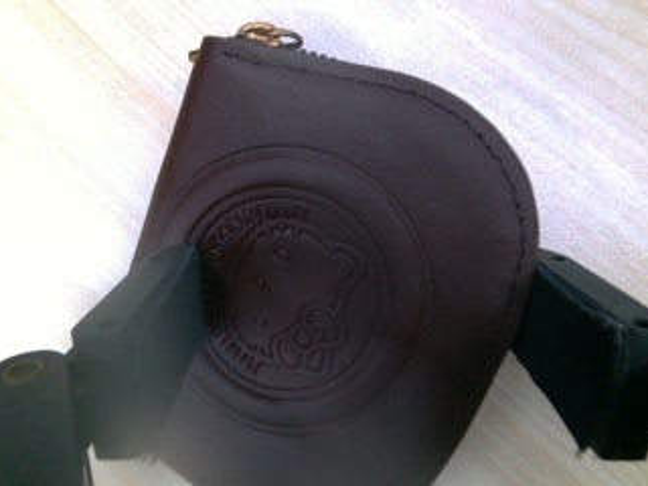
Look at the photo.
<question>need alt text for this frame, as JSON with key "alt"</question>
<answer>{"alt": "Dark zippered pouch with an embossed cat face between two black gripper fingers"}</answer>
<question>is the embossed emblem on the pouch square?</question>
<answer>No, it's round.</answer>
<question>depth from camera for the point at (57,142)</question>
<answer>About 13.1 centimetres.</answer>
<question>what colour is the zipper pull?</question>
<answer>The zipper pull is a brassy gold colour.</answer>
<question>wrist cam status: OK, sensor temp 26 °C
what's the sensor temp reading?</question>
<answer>The sensor temp is 26 °C.</answer>
